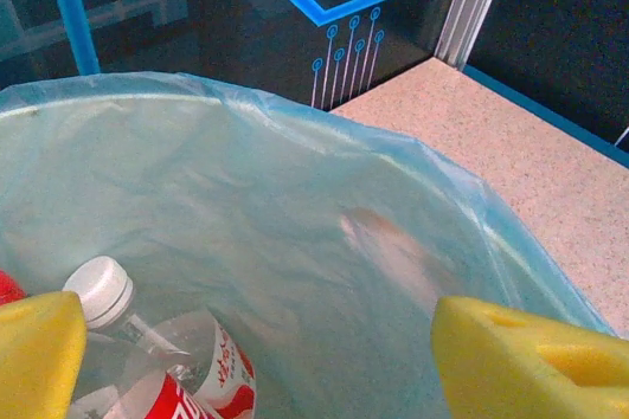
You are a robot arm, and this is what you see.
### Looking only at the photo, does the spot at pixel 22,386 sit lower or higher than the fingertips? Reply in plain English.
The spot at pixel 22,386 is lower in the photo.

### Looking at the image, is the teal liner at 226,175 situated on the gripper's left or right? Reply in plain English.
To bring the tool in line with the teal liner at 226,175, nudge it left.

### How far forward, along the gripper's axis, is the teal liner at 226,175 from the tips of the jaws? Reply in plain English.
Measured along the approach axis, the fingertips are short of the teal liner at 226,175 by 9.9 centimeters.

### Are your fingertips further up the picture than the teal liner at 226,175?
No.

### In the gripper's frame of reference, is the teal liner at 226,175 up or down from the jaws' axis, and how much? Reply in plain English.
The TCP, moving up or down in the gripper's frame to center on the teal liner at 226,175, needs to go 2.4 centimeters down.

